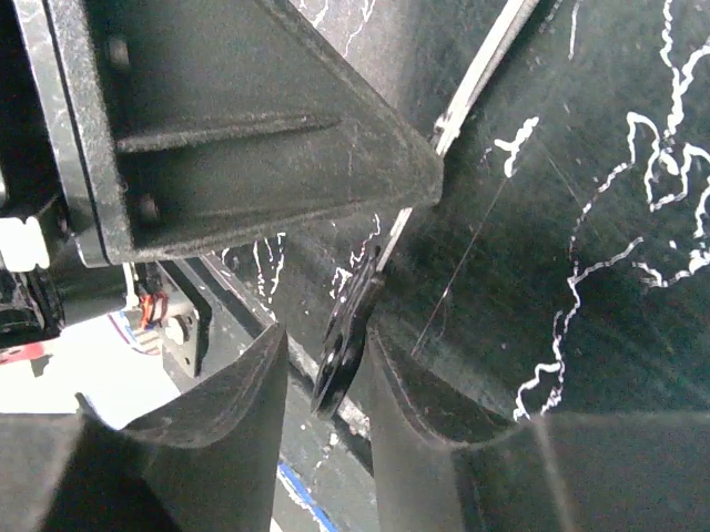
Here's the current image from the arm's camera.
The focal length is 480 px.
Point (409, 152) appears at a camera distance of 0.118 m.
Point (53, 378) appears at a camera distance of 0.709 m.
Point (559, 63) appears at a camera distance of 0.115 m.
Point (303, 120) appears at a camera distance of 0.105 m.
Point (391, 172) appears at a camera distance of 0.118 m.
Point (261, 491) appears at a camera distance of 0.087 m.
